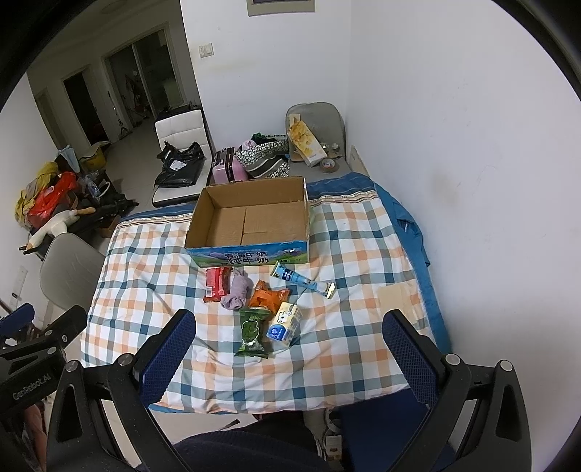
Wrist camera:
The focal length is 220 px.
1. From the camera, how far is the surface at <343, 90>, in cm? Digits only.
123.1
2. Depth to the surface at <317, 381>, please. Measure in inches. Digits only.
18.5
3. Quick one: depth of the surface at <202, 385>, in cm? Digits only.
45.1
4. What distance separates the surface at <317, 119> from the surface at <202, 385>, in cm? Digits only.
158.3
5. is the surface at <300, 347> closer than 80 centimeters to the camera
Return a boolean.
true
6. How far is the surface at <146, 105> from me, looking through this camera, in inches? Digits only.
142.0
